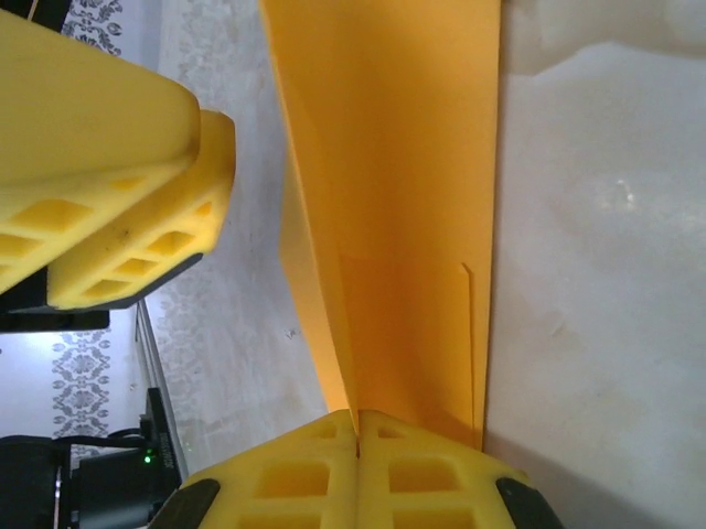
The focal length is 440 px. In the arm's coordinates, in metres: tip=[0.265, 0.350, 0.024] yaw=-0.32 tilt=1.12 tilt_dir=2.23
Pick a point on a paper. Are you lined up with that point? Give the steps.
Paper: at (409, 220)
Spot straight below the gripper: (407, 423)
Gap right in the picture: about 0.005 m
Gap up in the picture: about 0.047 m
Picture right, in the arm's axes = (cos(yaw), sin(yaw)) = (cos(-0.32), sin(-0.32)) = (0.949, -0.315)
Picture up, in the arm's axes = (-sin(yaw), cos(yaw)) = (0.315, 0.949)
Move = gap right * picture right + gap up * picture up = 0.005 * (0.949, -0.315) + 0.047 * (0.315, 0.949) = (0.020, 0.043) m
Goal = tip + move = (0.265, 0.350) + (0.020, 0.043) = (0.285, 0.393) m
Distance to move = sqrt(0.020^2 + 0.043^2) = 0.047 m
Lined up (within 0.02 m)? 0.047 >= 0.02, so no
